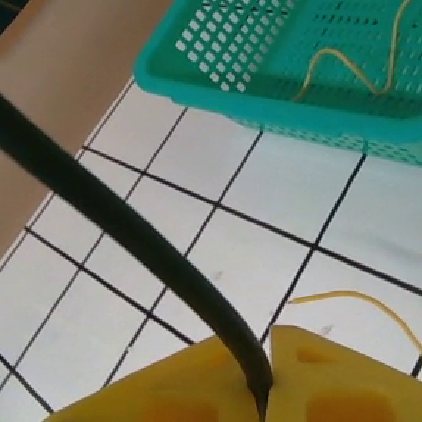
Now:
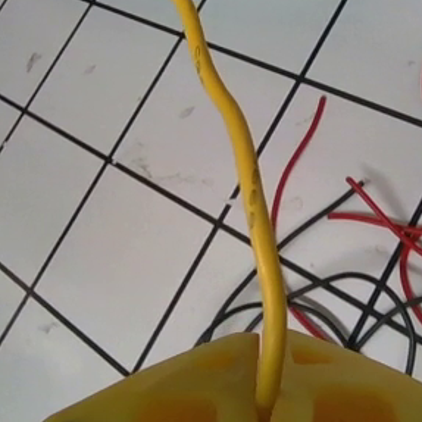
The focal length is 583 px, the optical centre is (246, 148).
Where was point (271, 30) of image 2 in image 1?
[409, 247]
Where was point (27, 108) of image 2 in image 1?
[152, 311]
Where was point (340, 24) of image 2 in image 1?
out of view
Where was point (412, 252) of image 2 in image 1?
out of view
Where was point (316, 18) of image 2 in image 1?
out of view
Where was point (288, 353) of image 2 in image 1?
on the gripper
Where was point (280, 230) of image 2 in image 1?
out of view
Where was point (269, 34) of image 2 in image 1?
[408, 252]
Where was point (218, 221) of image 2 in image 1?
out of view
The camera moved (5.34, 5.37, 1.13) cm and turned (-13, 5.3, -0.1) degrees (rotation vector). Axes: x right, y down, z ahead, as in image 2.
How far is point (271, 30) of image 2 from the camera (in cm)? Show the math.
In image 1: (409, 247)
Lens distortion: small
Corrected for the turn = (409, 247) rotated by (13, -5.3, 0.1) degrees = (350, 113)
Shift in y = 113 - 30 = 83 px
Pixels from centre = 113 - 148 = -35 px
Depth = (focal length * move down - pixels from centre * move ahead) / shift = (583 * 5.37 - (-35) * 1.13) / 83 = (3130.71 - (-39.55)) / 83 = 3170.26 / 83 = 38.2 cm
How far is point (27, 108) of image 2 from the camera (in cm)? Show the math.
In image 1: (152, 311)
Lens distortion: small
Corrected for the turn = (152, 311) rotated by (13, -5.3, 0.1) degrees = (100, 176)
Shift in x = 100 - 27 = 73 px
Pixels from centre = 100 - 246 = -146 px
Depth = (focal length * move right - pixels from centre * move ahead) / shift = (583 * 5.34 - (-146) * 1.13) / 73 = (3113.22 - (-164.98)) / 73 = 3278.2 / 73 = 44.9 cm
